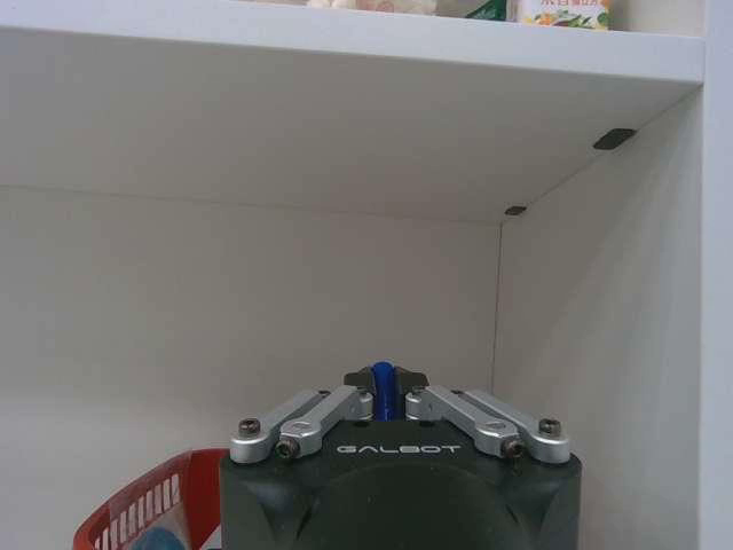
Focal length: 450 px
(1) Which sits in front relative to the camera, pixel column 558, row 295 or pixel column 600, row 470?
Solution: Pixel column 600, row 470
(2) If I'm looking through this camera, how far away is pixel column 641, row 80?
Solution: 16cm
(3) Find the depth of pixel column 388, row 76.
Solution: 17cm
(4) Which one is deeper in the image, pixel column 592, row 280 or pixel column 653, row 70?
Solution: Pixel column 592, row 280
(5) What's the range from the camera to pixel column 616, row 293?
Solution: 21cm
